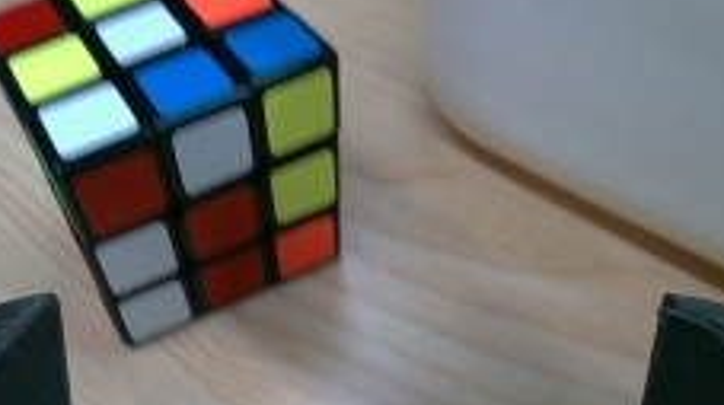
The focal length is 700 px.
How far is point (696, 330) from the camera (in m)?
0.082
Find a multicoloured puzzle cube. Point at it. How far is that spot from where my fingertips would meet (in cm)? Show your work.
Where the fingertips would meet: pixel (353, 346), depth ≈ 11.2 cm
Multicoloured puzzle cube: pixel (167, 74), depth ≈ 12.6 cm
Forward = object depth − fingertip depth = 12.6 − 11.2 = 1.4 cm
Right of the fingertips ≈ -3.3 cm
Down from the fingertips ≈ -4.9 cm
Total distance = √(forward² + right² + down²) = √(1.4² + (-3.3)² + (-4.9)²) = 6.1 cm
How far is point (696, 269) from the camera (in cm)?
15.9
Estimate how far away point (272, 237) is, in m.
0.152
